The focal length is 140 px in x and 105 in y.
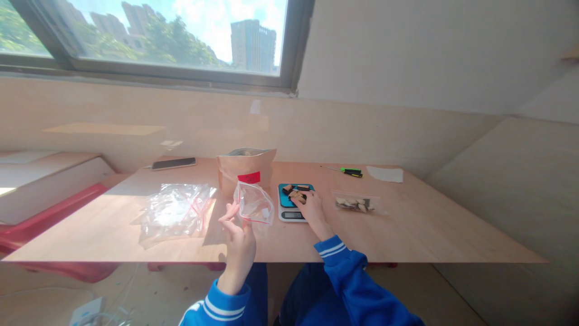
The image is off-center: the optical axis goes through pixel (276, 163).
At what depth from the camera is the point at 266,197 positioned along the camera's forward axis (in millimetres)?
311

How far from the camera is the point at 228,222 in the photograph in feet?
0.840

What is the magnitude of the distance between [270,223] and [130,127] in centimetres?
102.4

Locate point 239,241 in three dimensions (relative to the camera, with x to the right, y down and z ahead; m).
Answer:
(-0.063, 0.176, 0.245)

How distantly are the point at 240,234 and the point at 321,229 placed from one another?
0.179 meters

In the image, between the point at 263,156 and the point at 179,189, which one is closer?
the point at 263,156

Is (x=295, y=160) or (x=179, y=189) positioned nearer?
(x=179, y=189)

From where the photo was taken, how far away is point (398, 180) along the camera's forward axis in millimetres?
649

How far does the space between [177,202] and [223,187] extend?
0.135m

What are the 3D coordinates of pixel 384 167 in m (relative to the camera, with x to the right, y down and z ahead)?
(0.558, 0.024, 0.749)

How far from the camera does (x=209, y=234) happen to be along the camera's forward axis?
36.7 cm

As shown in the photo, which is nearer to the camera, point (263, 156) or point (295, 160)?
point (263, 156)

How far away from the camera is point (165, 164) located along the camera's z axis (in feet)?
2.046

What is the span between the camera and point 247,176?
1.390 feet

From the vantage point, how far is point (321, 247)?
11.63 inches

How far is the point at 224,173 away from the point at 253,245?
0.801ft

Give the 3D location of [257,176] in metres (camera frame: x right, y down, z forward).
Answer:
(-0.059, 0.051, 0.441)

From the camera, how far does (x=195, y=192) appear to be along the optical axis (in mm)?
450

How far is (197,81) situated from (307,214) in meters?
0.671

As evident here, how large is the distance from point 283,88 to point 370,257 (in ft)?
2.312

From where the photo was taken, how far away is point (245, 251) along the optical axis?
0.240 metres
